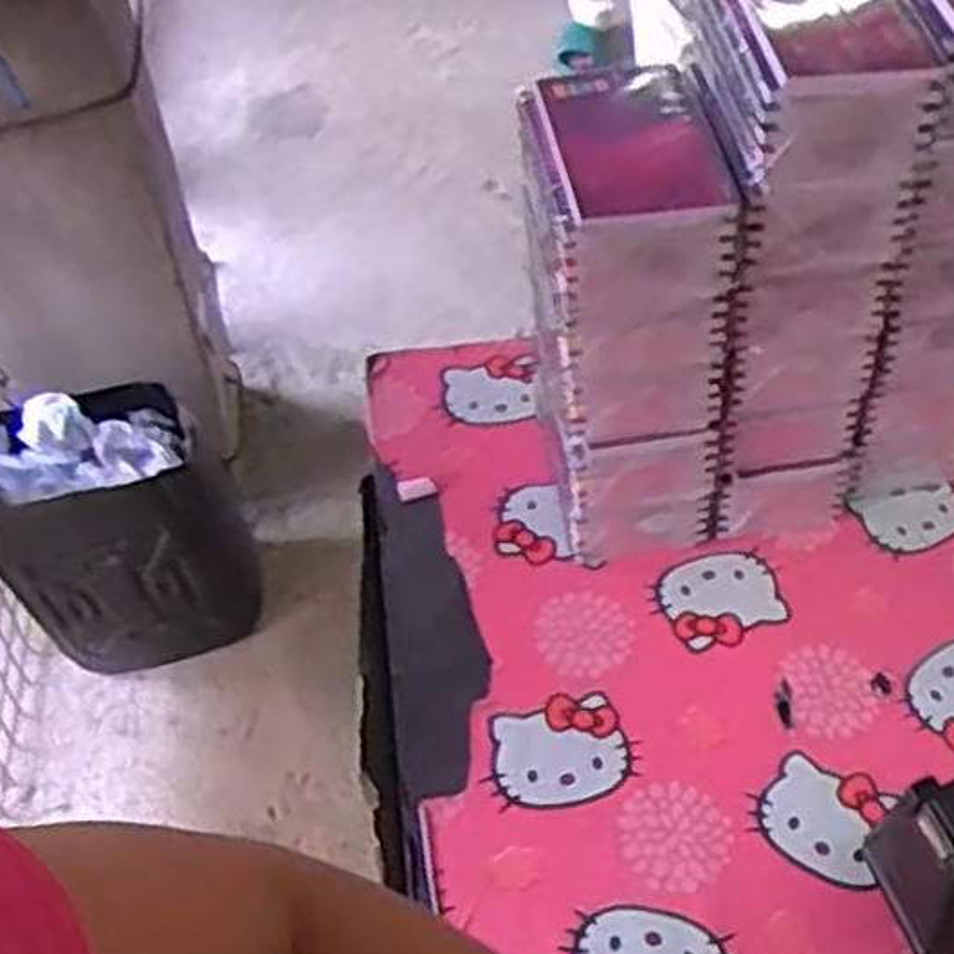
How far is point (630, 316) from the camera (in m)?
0.704
